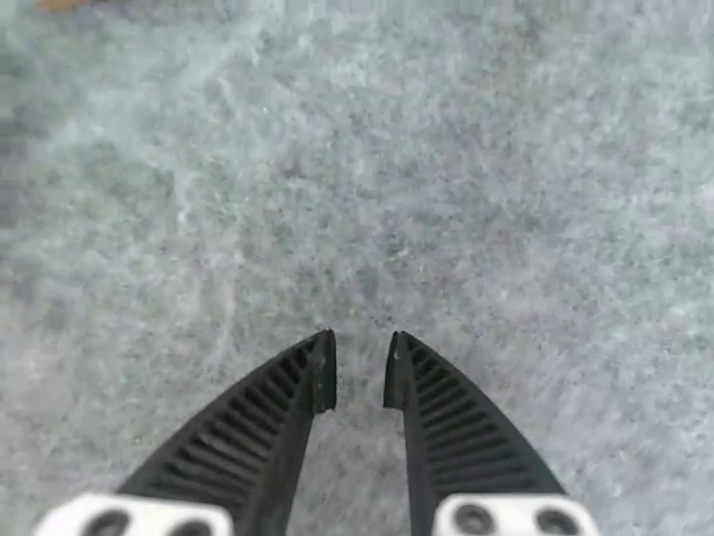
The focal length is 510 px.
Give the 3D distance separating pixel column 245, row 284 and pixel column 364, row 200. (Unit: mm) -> 36 mm
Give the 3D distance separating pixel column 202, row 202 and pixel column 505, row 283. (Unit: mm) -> 79 mm
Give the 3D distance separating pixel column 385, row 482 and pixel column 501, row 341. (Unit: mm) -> 47 mm
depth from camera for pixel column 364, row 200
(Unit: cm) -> 12.6 cm
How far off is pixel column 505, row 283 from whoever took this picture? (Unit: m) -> 0.131 m
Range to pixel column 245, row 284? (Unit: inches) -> 4.9 in
